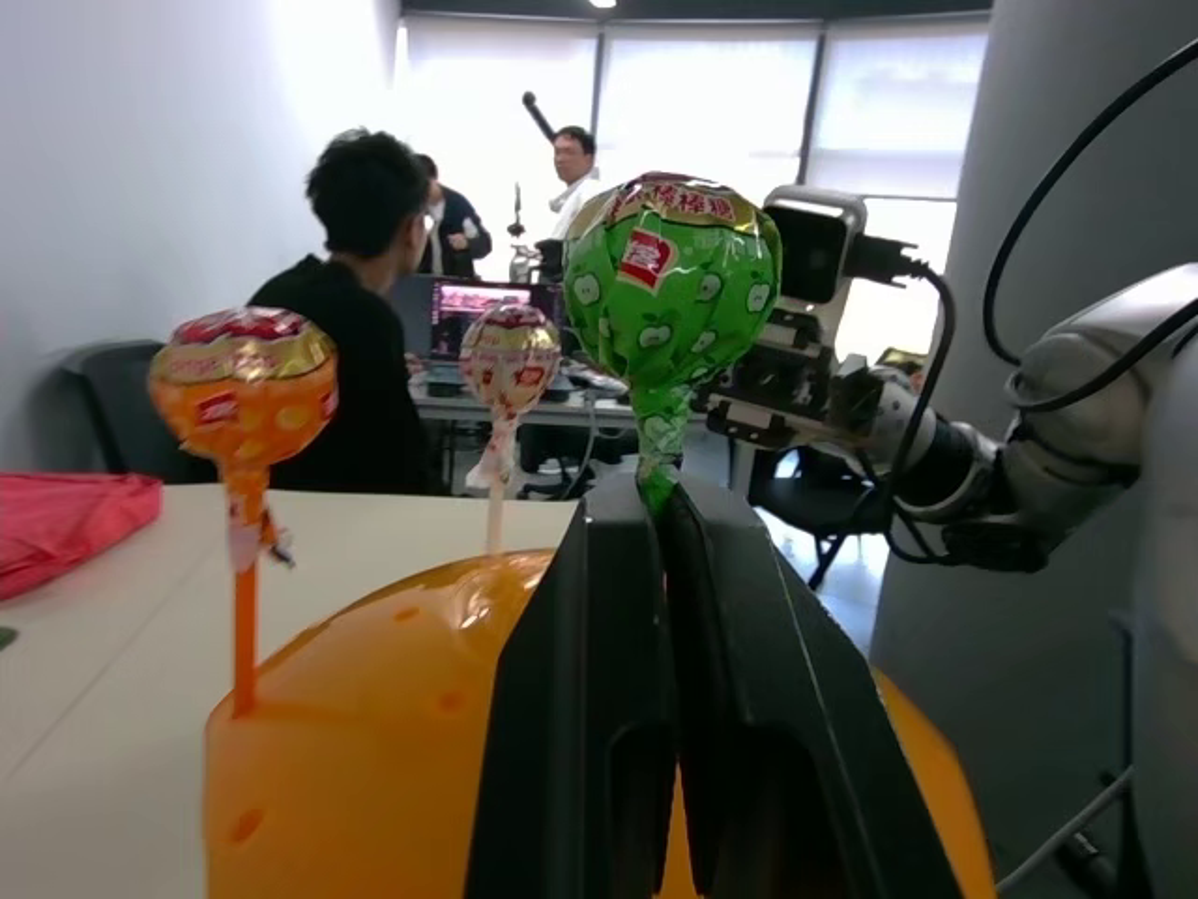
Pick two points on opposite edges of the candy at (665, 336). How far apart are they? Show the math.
Actual size ~ 2.5 cm
Endpoints: (564, 280), (725, 369)
Size in the image = sqrt((725 - 564)**2 + (369 - 280)**2) = 184 px
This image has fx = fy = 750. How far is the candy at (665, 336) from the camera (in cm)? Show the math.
Depth = focal length * actual size / size in the image = 750 * 2.5 / 184 = 10.2 cm
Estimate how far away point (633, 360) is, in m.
0.099
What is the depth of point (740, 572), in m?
0.072
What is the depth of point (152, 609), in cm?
59.0
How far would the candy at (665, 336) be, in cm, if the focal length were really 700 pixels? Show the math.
Depth = focal length * actual size / size in the image = 700 * 2.5 / 184 = 9.5 cm
